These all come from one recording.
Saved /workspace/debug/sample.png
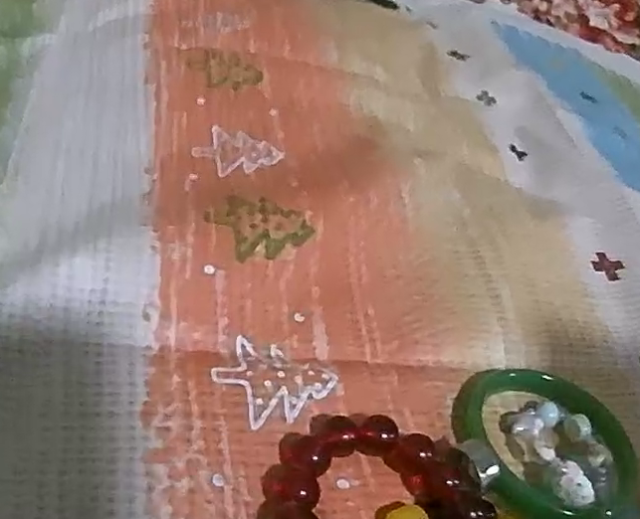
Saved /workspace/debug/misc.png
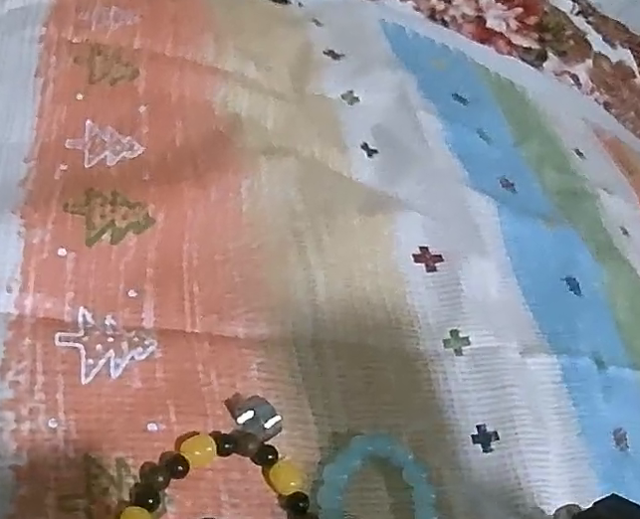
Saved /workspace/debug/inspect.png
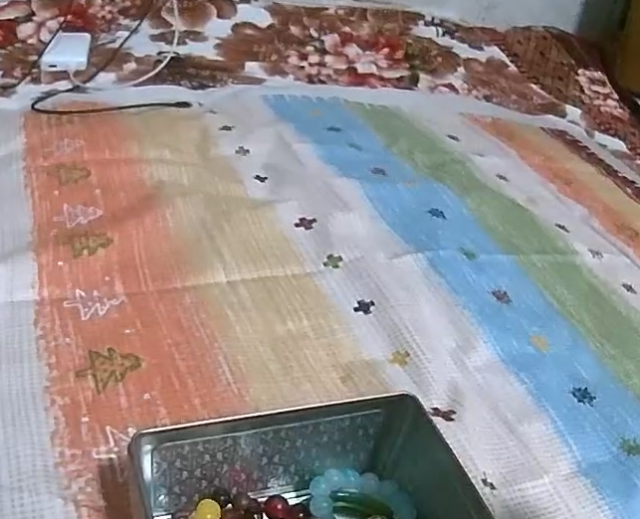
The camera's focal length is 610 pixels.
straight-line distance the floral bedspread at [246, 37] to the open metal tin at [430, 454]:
857 mm
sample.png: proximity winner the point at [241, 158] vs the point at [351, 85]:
The point at [241, 158]
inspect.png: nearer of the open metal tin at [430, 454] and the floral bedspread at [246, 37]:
The open metal tin
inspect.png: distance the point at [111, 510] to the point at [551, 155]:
851 mm
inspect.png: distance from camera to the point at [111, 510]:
271 mm
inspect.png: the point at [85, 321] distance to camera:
390 mm
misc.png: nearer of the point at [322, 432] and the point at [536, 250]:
The point at [322, 432]
